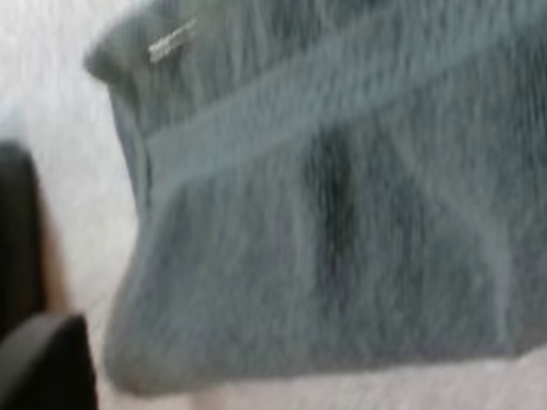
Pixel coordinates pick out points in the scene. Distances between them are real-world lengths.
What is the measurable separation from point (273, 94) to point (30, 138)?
9.01 inches

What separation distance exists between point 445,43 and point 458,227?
40 millimetres

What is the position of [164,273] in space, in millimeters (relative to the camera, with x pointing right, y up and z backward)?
(-35, -22, -348)

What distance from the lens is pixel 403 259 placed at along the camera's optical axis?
0.815 feet

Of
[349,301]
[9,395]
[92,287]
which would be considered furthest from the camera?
[92,287]

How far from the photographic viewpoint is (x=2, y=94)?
517 millimetres

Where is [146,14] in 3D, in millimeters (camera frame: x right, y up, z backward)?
(-42, 62, -353)

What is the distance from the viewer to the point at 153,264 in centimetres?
35.5

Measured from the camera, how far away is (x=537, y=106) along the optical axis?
20.7cm

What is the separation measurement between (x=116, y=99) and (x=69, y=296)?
0.394 feet

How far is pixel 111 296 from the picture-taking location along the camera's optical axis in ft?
1.404

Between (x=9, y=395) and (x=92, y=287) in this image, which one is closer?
(x=9, y=395)

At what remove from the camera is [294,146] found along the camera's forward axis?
0.281 m

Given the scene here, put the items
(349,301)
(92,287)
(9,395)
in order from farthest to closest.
(92,287)
(349,301)
(9,395)

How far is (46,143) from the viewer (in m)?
0.474

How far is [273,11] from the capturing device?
0.285 metres

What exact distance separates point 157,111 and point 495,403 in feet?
0.528

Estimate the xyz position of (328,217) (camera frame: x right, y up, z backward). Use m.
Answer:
(0.014, -0.003, -0.269)

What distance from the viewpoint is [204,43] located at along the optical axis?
1.054ft

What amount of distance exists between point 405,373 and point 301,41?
8.9 cm

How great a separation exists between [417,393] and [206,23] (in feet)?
0.414

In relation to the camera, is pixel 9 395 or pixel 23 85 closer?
pixel 9 395
